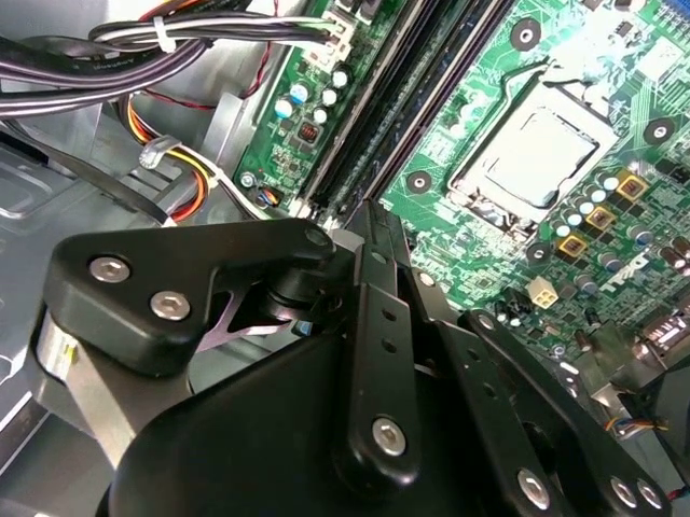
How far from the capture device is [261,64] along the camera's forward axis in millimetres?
196

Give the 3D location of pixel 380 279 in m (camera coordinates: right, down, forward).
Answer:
(0.010, 0.006, 0.113)

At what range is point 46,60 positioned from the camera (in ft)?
0.41

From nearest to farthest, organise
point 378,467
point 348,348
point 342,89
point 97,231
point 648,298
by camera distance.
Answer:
point 378,467, point 348,348, point 97,231, point 342,89, point 648,298

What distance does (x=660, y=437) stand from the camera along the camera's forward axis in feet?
0.60

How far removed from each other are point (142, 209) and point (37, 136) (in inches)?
2.18

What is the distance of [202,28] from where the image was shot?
13.2 cm

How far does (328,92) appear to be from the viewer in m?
0.18

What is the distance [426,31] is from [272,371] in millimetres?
153

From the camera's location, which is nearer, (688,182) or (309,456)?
(309,456)

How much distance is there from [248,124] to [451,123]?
9.8 centimetres

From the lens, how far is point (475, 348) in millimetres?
98

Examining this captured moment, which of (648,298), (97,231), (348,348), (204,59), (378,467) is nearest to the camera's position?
(378,467)

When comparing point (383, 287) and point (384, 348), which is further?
point (383, 287)

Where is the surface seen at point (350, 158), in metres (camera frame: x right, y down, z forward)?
(0.003, -0.045, 0.197)

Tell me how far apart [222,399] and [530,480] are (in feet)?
0.16

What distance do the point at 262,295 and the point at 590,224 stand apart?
0.584 ft

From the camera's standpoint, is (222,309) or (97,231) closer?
(222,309)

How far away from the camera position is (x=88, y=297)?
6.7cm

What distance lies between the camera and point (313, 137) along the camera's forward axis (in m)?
0.20

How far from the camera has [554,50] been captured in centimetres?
17.3

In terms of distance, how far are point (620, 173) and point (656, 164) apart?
16mm

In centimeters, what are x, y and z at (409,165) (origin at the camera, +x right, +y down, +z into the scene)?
(3.2, -4.4, 20.6)
